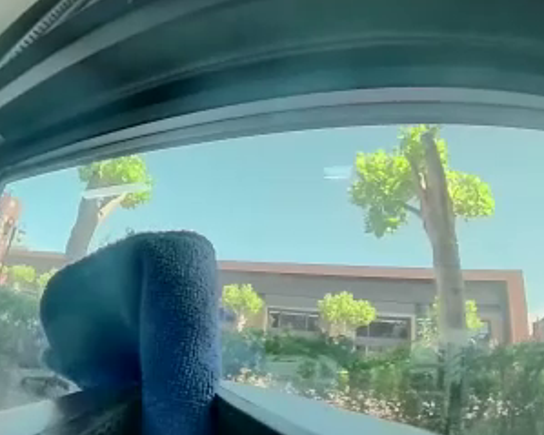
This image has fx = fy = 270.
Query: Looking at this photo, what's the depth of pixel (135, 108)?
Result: 0.208 meters, roughly.
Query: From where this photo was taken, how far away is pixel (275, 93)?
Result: 0.195 meters from the camera.
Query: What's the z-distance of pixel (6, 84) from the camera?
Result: The depth is 0.219 meters.
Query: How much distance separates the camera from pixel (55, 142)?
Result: I'd say 0.231 meters.
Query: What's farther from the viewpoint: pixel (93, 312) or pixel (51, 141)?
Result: It's pixel (51, 141).
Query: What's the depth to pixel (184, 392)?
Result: The depth is 0.073 meters.
